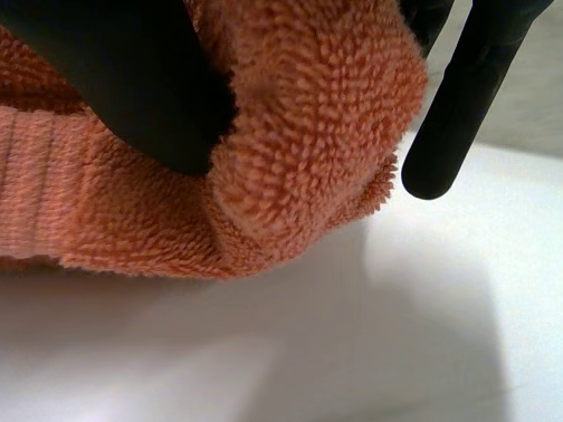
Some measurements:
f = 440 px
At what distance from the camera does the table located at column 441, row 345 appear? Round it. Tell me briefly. Approximately 16 centimetres.
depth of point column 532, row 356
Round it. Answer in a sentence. It's roughly 16 centimetres from the lens.
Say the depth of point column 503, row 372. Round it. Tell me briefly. 15 centimetres.
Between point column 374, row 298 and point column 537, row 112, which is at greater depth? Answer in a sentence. That's point column 537, row 112.
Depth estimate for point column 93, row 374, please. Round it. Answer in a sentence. It's roughly 13 centimetres from the lens.
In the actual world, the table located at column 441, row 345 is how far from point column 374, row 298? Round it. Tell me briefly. roughly 3 centimetres
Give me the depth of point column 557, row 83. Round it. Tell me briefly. 50 centimetres or so.
